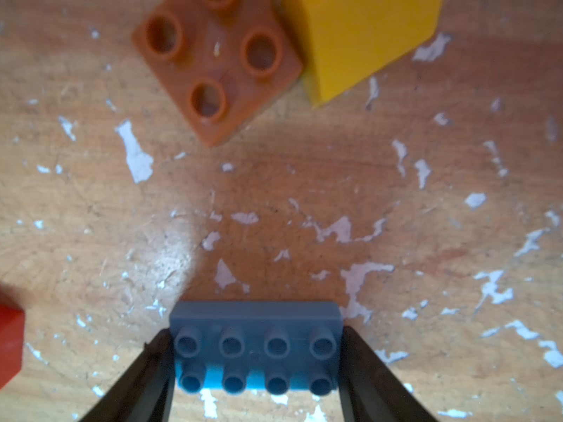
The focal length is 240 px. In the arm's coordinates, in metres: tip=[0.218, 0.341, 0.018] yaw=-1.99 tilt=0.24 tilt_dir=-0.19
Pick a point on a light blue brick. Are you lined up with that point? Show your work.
Light blue brick: pixel (255, 316)
Where the gripper would land: (258, 340)
Offset right in the image: about 0.000 m
Offset up in the image: about 0.015 m
Image right, in the arm's axes = (cos(yaw), sin(yaw)) = (cos(-1.99), sin(-1.99)) = (-0.407, -0.913)
Image up, in the arm's axes = (-sin(yaw), cos(yaw)) = (0.913, -0.407)
Move = offset right * image right + offset up * image up = 0.000 * (-0.407, -0.913) + 0.015 * (0.913, -0.407) = (0.014, -0.006) m
Goal = tip + move = (0.218, 0.341) + (0.014, -0.006) = (0.232, 0.335) m
Distance to move = sqrt(0.014^2 + (-0.006)^2) = 0.015 m
Lined up (within 0.02 m)? 0.015 < 0.02, so yes
